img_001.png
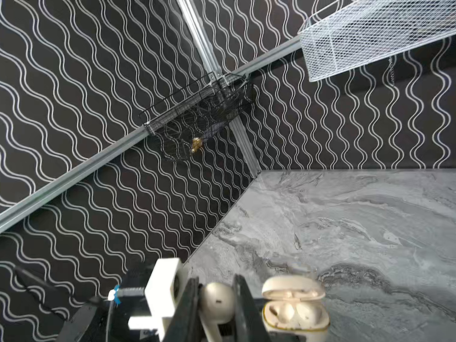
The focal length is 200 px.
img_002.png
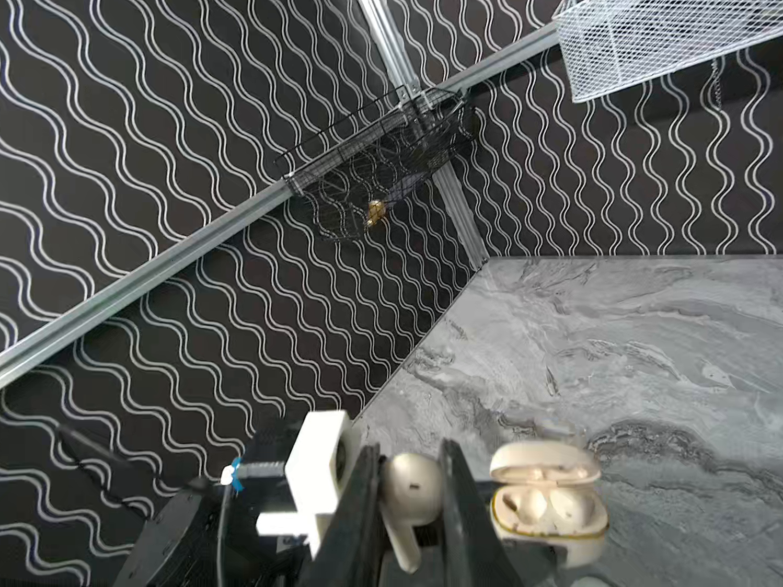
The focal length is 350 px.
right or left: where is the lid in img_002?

Right.

